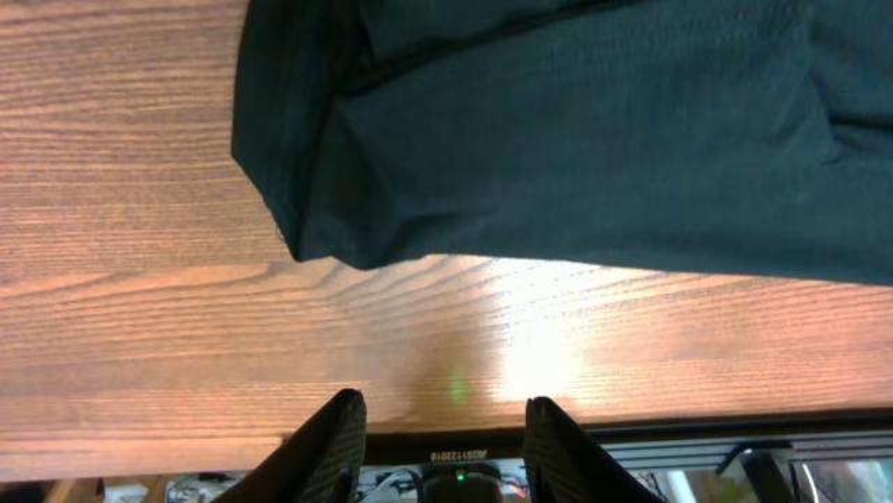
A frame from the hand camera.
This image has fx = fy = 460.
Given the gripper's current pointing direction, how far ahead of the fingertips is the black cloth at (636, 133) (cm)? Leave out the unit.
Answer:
13.3
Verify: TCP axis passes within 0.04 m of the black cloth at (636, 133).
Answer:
No.
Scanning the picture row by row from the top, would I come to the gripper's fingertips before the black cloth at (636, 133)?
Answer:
No.
